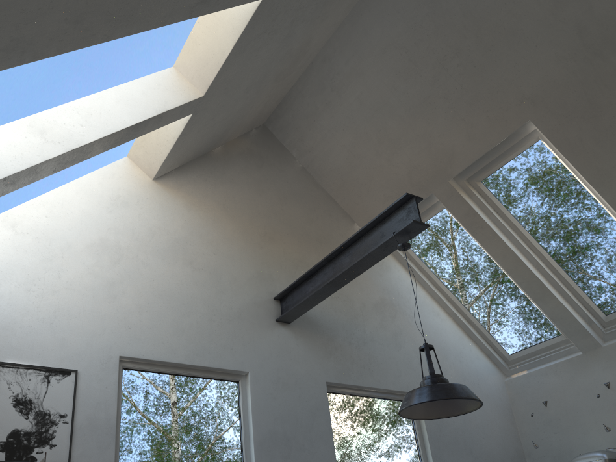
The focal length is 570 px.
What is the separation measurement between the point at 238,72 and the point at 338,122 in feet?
4.83

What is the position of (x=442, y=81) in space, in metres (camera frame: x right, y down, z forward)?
(1.02, -1.13, 4.63)

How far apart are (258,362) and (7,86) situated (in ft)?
29.2

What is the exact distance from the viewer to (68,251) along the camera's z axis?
12.4 ft

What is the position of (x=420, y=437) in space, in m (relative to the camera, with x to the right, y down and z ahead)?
(0.93, 1.74, 4.80)

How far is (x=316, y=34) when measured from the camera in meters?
4.56

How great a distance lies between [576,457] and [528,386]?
0.93 m

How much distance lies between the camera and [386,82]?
4837mm

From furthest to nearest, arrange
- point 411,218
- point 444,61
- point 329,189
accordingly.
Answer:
point 329,189 → point 444,61 → point 411,218

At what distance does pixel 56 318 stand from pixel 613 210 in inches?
161

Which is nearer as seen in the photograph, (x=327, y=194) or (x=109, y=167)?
(x=109, y=167)

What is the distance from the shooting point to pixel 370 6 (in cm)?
462

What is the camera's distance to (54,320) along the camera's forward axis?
3.46 m

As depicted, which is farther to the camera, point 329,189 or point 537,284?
point 329,189

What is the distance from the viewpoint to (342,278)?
3.96m

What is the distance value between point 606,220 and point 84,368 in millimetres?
4025

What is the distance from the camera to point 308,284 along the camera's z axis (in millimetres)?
4313

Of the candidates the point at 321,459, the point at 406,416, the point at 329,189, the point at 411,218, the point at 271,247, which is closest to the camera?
the point at 406,416

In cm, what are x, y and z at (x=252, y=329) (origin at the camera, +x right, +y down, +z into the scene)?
(-43, 75, 432)

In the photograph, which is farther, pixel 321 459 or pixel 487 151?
pixel 487 151

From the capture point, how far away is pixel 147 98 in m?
3.53

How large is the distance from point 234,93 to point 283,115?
4.12 feet

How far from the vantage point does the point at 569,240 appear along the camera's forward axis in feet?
16.1
